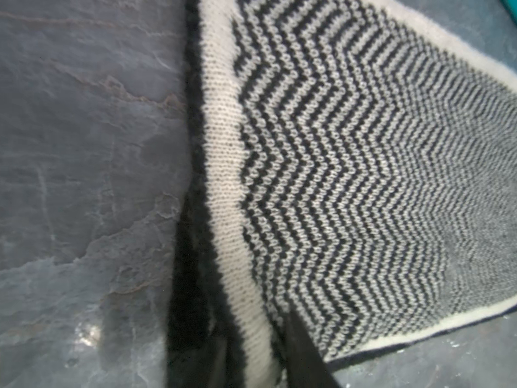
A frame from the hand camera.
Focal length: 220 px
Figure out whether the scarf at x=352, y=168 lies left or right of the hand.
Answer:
right
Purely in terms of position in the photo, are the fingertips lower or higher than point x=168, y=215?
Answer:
lower
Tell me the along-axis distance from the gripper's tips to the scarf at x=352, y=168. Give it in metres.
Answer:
0.062 metres
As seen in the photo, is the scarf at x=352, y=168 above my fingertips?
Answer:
yes
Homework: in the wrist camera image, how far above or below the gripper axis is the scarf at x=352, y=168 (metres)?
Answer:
0.042 metres up
